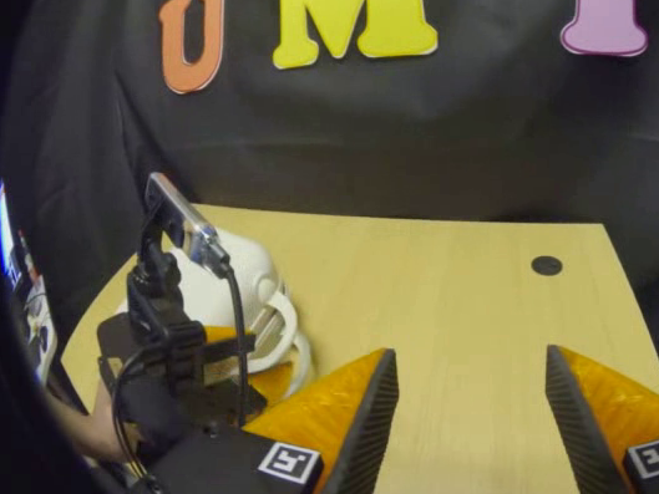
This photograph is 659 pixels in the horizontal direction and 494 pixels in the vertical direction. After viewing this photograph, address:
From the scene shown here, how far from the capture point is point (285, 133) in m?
0.833

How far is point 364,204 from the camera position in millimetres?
862

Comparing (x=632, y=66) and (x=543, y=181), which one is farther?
(x=543, y=181)

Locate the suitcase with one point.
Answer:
[262, 276]

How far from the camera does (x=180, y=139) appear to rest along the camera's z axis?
0.969 metres

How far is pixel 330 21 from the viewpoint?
66.4 cm

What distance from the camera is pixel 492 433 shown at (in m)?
0.398

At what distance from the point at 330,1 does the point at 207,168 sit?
529mm

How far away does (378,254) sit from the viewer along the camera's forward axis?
0.754 meters

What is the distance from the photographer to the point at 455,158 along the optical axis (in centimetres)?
72.4

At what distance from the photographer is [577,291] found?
1.819 feet

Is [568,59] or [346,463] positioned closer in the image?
[346,463]

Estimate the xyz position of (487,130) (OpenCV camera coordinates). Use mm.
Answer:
(276, -242, 666)

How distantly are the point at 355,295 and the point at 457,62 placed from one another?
19.00 inches

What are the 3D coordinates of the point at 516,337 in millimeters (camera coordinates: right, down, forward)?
(250, 148, 511)

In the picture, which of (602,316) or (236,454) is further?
(602,316)

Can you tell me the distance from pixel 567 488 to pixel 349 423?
1.248ft

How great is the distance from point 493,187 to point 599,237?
9.47 inches
